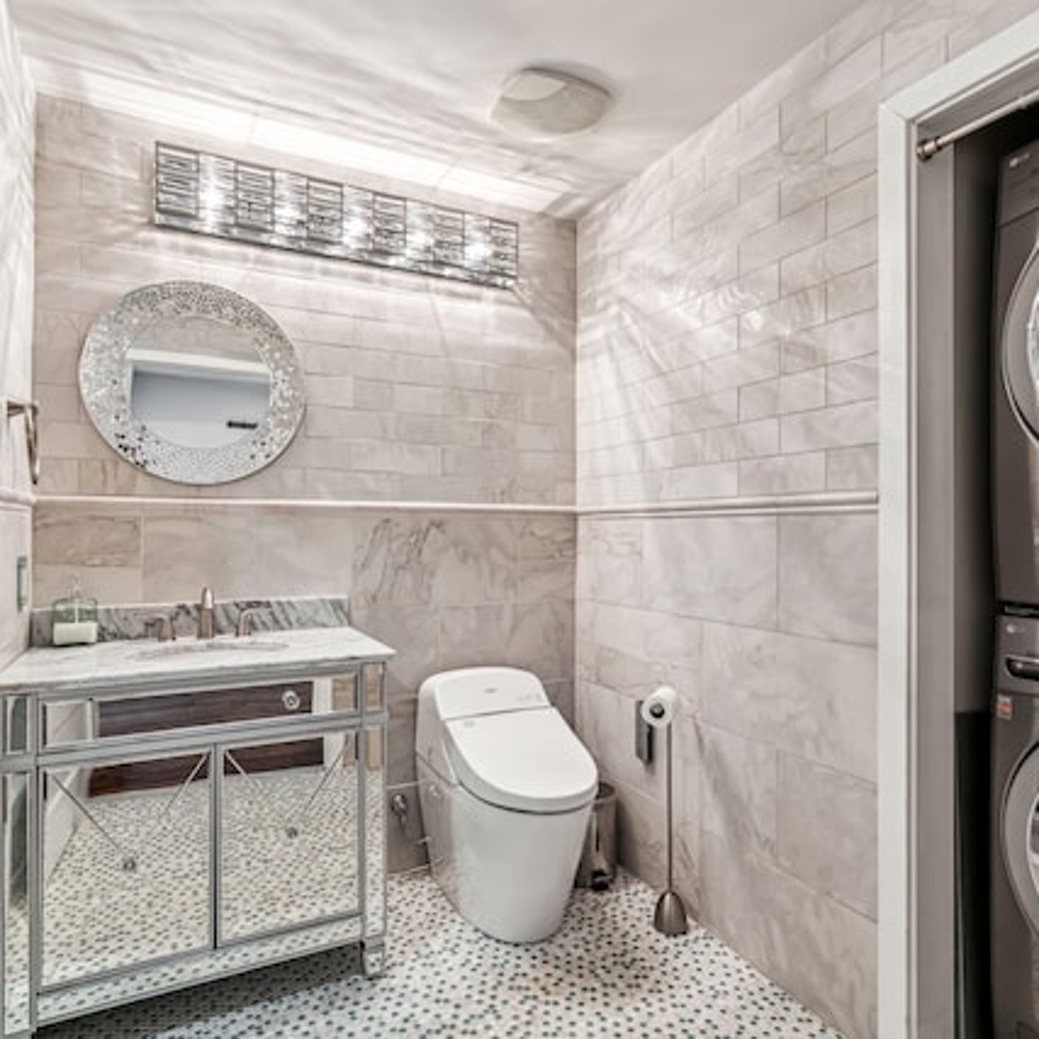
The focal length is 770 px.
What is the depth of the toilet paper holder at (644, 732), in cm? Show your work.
Edges: (643, 702), (643, 764)
Real size: about 20.8 cm
Size in the image = 764 - 702 = 62 px
Depth = focal length * real size / size in the image = 770 * 20.8 / 62 = 258.3 cm
